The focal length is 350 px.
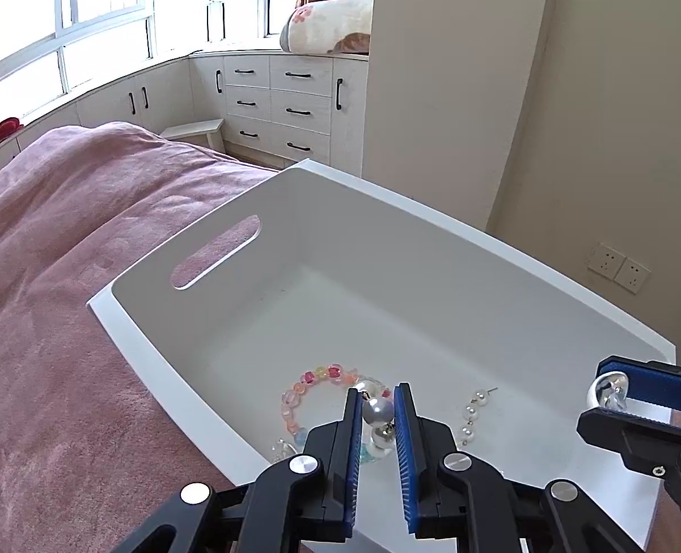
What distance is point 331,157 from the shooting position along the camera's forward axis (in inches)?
56.05

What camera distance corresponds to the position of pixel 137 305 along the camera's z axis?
0.606 ft

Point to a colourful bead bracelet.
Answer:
(306, 382)

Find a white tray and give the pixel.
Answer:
(397, 260)

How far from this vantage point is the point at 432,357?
0.816ft

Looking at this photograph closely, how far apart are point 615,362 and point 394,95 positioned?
800 millimetres

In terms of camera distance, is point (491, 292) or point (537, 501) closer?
point (537, 501)

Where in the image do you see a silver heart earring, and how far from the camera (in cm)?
(608, 393), 10.6 cm

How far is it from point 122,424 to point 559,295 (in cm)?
29.7

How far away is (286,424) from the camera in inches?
8.31

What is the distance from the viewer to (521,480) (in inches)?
6.99

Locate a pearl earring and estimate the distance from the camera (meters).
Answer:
(378,410), 0.122 meters

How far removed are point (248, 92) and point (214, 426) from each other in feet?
5.611

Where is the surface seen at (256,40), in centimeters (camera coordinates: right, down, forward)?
(-53.9, -144.7, 172.9)

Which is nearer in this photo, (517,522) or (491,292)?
(517,522)

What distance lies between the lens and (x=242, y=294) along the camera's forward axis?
262 mm

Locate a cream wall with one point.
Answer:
(652, 147)

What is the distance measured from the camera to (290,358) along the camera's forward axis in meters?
0.247

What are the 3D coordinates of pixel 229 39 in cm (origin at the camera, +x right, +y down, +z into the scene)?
(-86.6, -180.1, 209.1)

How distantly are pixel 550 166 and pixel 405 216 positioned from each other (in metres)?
0.751

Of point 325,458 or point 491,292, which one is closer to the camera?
point 325,458

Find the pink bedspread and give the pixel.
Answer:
(28, 317)

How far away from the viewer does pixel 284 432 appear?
0.207 metres
